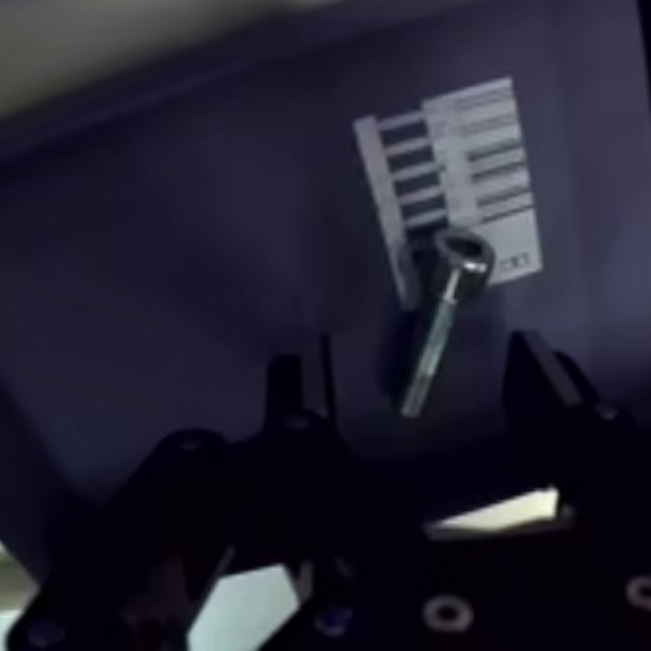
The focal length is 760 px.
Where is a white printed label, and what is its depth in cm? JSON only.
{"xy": [443, 152], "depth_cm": 16.1}
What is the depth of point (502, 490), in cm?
19.6
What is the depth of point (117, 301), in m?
0.175
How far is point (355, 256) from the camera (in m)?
0.172
